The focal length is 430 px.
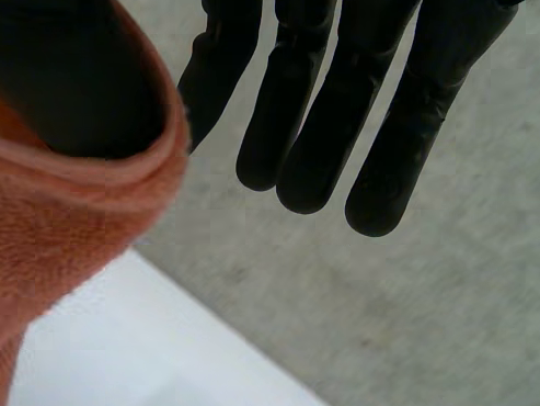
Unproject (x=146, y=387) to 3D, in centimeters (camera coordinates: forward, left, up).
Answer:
(41.8, 12.5, -18.6)

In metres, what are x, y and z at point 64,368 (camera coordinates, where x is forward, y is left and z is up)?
(0.375, 0.188, -0.151)

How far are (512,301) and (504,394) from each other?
0.122 meters

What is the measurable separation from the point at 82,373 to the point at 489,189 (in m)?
0.506

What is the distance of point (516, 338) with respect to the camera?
55.0 centimetres

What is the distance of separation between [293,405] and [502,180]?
1.267ft

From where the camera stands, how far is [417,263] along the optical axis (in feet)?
1.885

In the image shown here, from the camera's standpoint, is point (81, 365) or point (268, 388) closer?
point (81, 365)

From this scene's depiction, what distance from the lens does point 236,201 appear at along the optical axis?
63.1 centimetres

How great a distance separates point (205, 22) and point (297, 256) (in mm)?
361

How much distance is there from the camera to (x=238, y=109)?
0.623 meters

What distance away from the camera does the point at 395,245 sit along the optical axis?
1.903ft

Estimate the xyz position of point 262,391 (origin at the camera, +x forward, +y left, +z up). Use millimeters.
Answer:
(539, 10, -240)

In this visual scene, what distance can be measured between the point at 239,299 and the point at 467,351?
1.028 ft

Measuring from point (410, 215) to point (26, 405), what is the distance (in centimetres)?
47.4

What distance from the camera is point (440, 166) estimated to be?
563 millimetres

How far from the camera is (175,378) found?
18.02 inches

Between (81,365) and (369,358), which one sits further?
(369,358)

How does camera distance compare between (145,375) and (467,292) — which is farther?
(467,292)

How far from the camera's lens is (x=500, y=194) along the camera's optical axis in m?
0.548

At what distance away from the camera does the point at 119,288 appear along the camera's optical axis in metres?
0.548
